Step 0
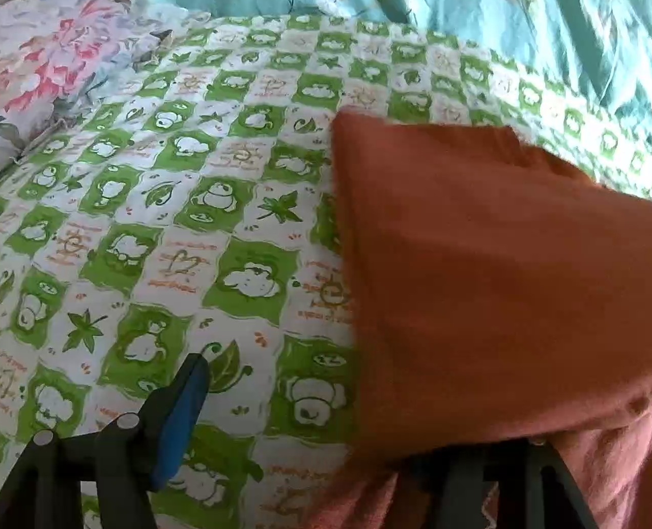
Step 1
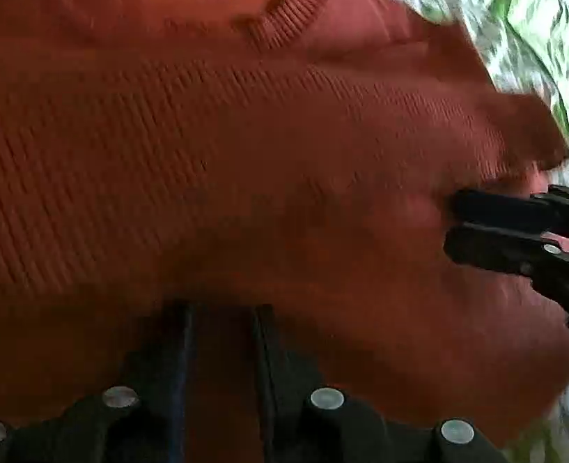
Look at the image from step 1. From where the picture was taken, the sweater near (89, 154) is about 104 mm away.
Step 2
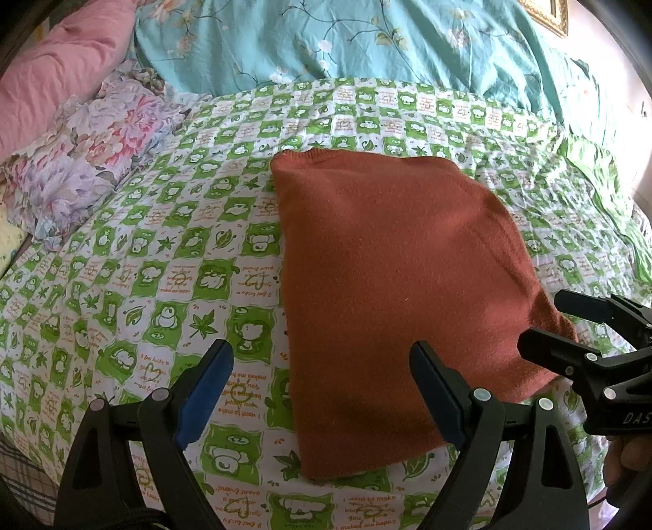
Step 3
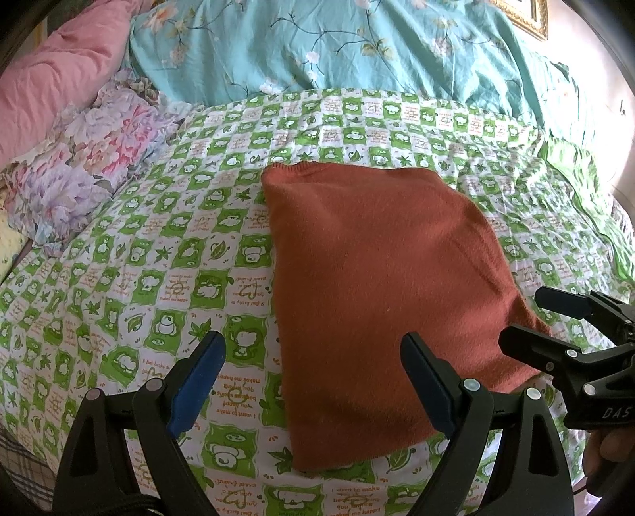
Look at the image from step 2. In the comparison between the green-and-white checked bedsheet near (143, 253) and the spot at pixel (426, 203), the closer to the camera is the spot at pixel (426, 203).
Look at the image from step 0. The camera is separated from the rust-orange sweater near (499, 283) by 127 mm.
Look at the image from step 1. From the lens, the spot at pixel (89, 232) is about 101 mm away.
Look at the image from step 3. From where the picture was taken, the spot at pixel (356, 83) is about 405 mm away.
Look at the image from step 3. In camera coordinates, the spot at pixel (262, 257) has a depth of 244 mm.
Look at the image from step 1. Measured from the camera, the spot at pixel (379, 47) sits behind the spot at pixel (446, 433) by 183 mm.
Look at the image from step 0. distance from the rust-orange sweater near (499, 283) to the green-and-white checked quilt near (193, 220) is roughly 163 mm
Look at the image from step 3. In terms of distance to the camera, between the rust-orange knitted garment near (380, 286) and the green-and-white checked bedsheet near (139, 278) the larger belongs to the green-and-white checked bedsheet.
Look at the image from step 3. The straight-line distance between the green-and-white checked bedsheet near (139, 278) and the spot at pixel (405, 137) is 460 mm.
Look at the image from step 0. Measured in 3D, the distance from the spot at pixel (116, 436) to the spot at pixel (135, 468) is 12 mm.
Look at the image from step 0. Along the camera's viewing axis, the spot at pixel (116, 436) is 60 mm out.
